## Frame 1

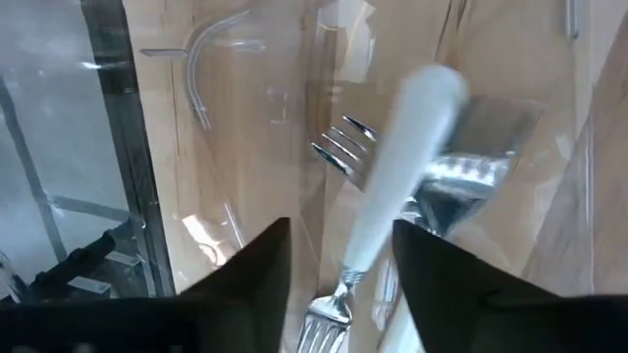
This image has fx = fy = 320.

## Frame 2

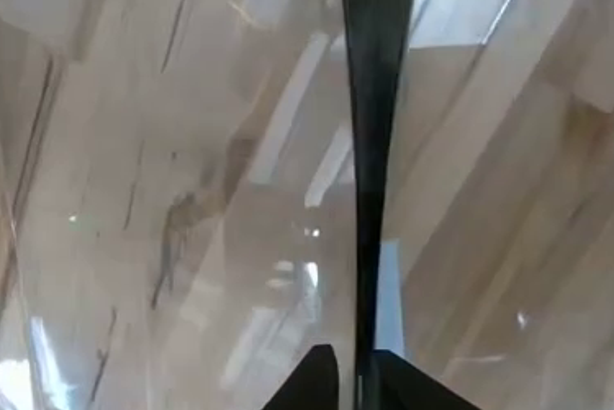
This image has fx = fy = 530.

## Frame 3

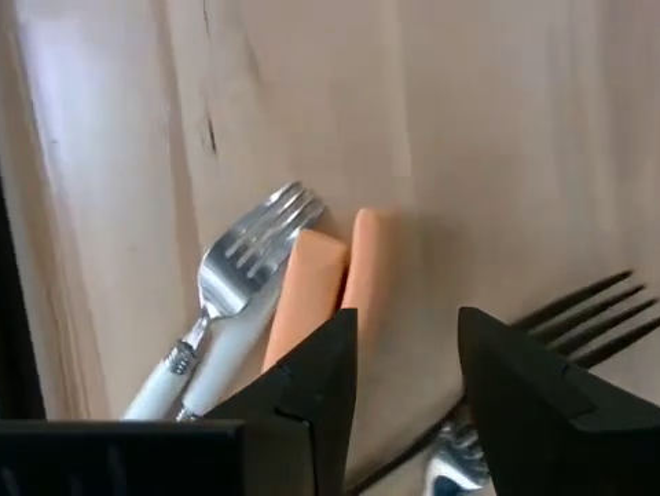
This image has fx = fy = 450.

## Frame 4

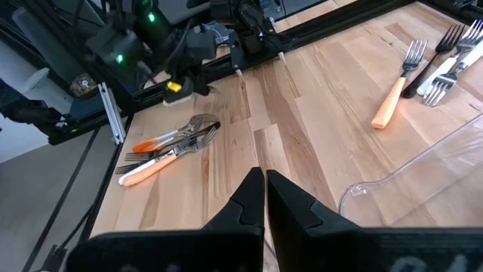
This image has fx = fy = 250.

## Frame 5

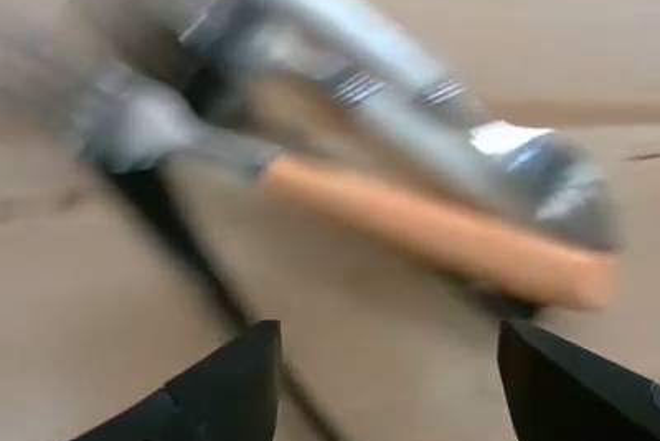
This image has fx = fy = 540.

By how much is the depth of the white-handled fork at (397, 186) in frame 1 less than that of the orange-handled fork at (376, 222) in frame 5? 4.2 centimetres.
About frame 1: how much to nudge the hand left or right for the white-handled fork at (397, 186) Right 1.8 centimetres.
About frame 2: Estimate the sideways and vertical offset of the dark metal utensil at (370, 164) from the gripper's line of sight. Right 0.2 centimetres and up 3.8 centimetres.
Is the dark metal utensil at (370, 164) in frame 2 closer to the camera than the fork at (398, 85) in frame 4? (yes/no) Yes.
